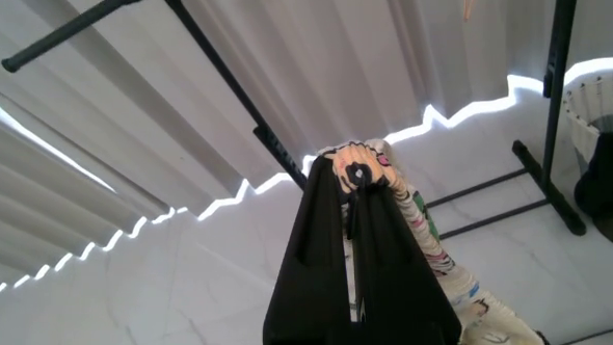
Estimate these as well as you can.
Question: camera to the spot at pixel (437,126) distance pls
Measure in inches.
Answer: 59.2 inches.

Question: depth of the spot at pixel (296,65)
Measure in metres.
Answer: 1.238 metres.

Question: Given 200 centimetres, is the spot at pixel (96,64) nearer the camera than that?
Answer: Yes.

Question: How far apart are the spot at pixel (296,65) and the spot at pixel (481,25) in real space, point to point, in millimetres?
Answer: 671 millimetres.

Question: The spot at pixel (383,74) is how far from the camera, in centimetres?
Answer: 130.9 centimetres.

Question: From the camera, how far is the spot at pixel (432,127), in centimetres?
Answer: 151.2 centimetres.

